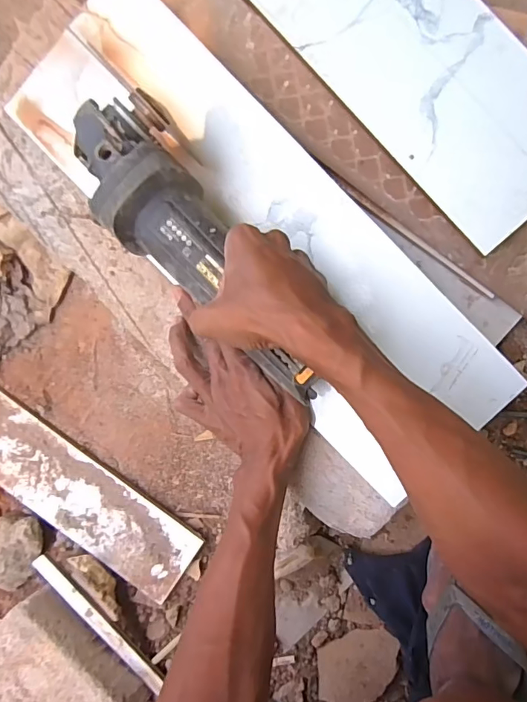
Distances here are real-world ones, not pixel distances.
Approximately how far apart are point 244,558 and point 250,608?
0.036 m

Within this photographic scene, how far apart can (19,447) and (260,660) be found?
0.429 metres

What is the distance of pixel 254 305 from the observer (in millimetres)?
322

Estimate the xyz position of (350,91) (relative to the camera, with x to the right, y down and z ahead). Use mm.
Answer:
(86, -223, 438)

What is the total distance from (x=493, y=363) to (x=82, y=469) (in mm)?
485

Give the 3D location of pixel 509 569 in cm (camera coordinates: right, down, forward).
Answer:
(14.7, 13.1, 23.7)

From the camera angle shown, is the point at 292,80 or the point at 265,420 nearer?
the point at 265,420

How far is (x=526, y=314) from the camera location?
0.423m

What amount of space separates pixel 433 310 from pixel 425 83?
205 millimetres

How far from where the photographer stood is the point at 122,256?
48.1 centimetres

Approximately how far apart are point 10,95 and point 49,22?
0.236ft

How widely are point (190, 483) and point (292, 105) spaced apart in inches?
16.52

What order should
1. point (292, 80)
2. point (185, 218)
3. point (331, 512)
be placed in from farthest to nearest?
point (292, 80), point (331, 512), point (185, 218)

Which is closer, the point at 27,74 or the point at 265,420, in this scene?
the point at 265,420

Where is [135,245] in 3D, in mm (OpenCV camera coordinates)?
(-88, -74, 398)

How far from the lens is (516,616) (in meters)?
0.242

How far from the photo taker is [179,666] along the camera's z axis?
0.307 metres

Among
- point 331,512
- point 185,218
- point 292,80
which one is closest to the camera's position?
point 185,218

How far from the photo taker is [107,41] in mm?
472

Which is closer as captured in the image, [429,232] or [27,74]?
[429,232]

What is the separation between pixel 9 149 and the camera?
1.689 feet

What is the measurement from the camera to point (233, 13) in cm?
48.5

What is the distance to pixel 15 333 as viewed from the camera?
0.632 meters
